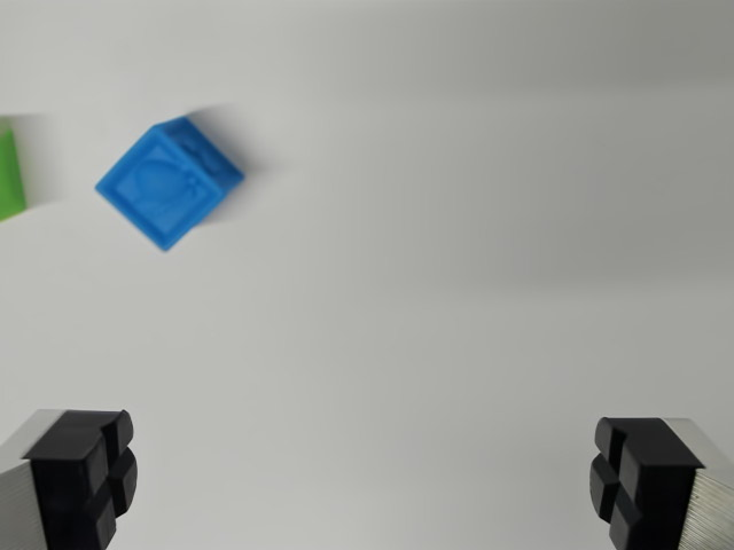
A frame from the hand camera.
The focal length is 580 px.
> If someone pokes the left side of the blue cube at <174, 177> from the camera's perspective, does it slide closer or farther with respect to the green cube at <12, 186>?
farther
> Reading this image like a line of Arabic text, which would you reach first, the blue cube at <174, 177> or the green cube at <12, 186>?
the blue cube
